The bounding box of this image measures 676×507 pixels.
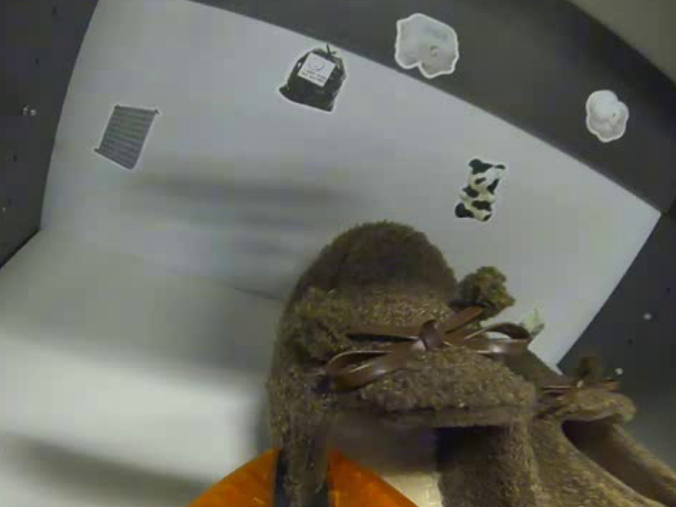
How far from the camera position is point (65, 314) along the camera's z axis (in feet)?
0.726

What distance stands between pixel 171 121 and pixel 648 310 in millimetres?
414

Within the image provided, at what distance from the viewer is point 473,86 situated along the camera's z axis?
274 mm

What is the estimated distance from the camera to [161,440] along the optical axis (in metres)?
0.186

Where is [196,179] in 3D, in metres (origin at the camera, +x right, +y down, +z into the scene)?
(-0.090, -0.054, 0.279)

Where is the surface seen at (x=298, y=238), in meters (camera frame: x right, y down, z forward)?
(-0.027, -0.012, 0.311)

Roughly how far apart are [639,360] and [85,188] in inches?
18.15

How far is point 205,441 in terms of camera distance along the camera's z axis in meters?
0.197

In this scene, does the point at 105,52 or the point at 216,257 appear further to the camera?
the point at 216,257

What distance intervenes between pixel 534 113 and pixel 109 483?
34.9 cm

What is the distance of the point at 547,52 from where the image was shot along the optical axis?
267 mm

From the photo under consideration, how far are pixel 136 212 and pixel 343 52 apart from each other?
0.582 ft

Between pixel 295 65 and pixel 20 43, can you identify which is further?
pixel 295 65

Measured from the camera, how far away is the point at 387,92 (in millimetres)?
269

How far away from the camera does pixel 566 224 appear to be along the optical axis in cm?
33.9

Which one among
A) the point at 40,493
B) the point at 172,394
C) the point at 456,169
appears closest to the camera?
the point at 40,493

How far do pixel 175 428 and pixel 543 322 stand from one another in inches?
13.00

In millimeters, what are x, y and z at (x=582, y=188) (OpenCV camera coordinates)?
(194, -58, 325)

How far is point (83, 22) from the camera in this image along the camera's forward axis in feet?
0.680

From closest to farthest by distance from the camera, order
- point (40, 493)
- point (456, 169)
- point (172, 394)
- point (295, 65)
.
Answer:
point (40, 493), point (172, 394), point (295, 65), point (456, 169)

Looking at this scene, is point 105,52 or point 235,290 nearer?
point 105,52

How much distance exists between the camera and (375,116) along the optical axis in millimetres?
276

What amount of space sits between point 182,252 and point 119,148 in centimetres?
9.2
